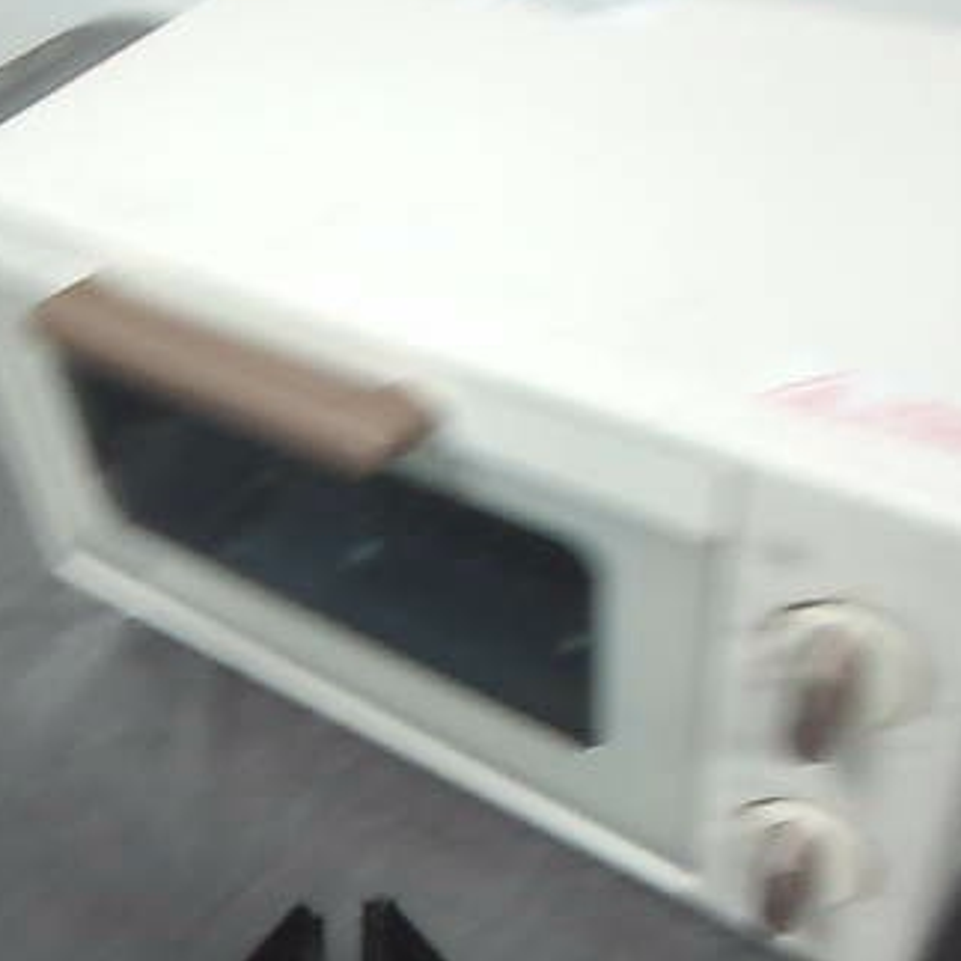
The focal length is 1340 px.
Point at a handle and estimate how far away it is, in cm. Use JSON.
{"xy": [349, 423], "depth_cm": 34.5}
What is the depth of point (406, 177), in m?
0.400
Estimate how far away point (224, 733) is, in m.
0.528
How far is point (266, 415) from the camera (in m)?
0.361
